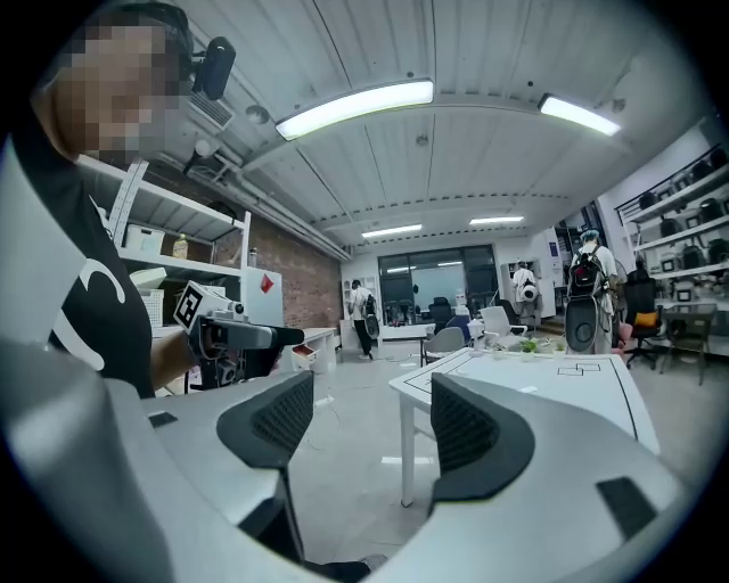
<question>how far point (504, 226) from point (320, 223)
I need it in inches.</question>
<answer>About 194.0 inches</answer>
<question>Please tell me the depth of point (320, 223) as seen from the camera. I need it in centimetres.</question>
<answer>About 342.7 centimetres</answer>
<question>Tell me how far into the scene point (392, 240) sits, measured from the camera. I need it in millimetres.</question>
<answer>About 4959 millimetres</answer>
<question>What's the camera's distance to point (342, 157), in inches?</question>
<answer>About 73.3 inches</answer>
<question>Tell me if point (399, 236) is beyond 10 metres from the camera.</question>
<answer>Nope</answer>
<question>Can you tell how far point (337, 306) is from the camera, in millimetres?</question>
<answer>About 4787 millimetres</answer>
